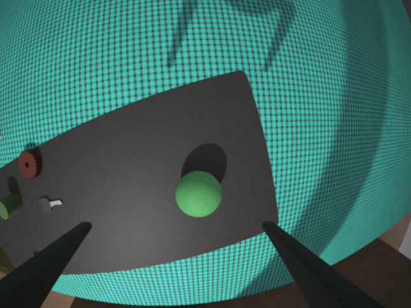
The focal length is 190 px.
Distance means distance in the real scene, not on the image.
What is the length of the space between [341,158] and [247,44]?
0.259 meters

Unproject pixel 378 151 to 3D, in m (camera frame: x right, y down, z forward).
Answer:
(0.414, -0.005, 0.309)

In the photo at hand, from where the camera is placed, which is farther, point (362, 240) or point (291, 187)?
point (362, 240)

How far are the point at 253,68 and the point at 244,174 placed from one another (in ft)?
0.491

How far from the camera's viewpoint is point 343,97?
269 mm

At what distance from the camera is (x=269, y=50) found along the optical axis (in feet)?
0.774

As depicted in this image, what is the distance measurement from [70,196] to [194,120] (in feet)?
0.723

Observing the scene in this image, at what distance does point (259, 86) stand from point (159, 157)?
168mm

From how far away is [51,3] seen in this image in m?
0.162

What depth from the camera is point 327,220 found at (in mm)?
308

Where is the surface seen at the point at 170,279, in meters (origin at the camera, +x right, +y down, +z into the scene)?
(-0.056, 0.227, 0.276)

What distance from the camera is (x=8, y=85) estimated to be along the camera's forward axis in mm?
174

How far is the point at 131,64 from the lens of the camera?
0.694ft

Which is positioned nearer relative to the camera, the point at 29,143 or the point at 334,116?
the point at 29,143

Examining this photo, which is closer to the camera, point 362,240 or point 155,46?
point 155,46

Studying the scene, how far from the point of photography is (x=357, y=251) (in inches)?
24.39

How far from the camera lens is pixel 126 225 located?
247mm
